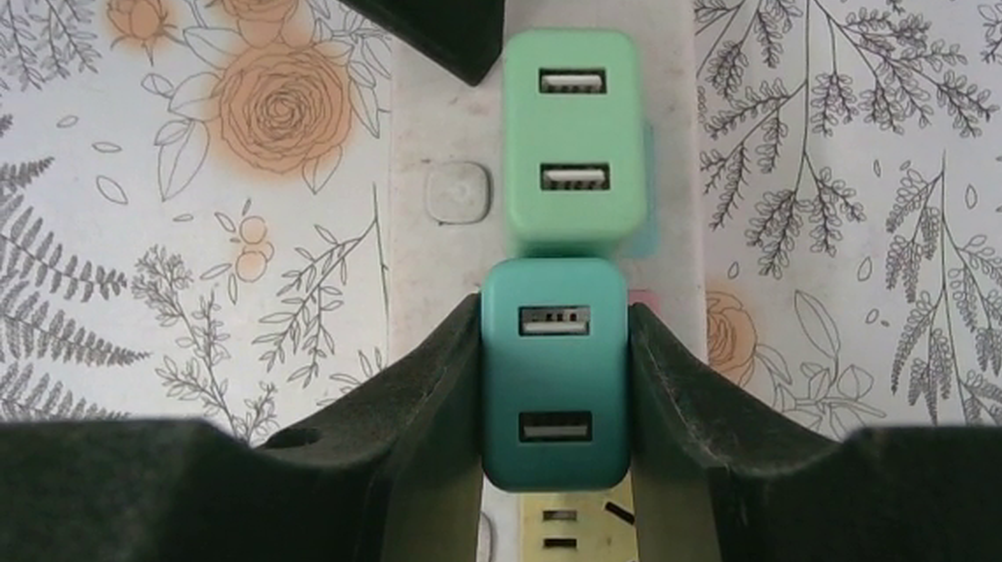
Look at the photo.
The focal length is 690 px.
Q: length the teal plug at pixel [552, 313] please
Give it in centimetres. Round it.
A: ~4 cm
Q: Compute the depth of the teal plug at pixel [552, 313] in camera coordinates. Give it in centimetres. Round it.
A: ~12 cm
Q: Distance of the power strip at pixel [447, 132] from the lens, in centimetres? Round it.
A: ~17 cm
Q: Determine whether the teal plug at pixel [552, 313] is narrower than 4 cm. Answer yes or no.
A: yes
